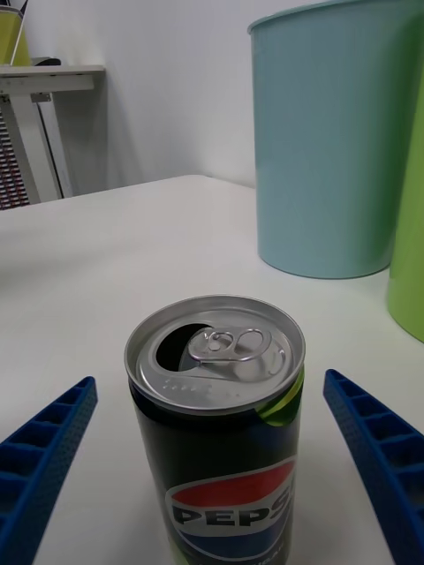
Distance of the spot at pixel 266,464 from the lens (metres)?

0.092 m

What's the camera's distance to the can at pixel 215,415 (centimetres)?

8.0 cm

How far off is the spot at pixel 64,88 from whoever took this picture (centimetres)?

130.2 cm

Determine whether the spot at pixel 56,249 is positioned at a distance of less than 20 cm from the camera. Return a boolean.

False

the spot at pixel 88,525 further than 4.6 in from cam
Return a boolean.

True

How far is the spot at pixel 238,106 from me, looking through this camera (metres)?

0.687 m

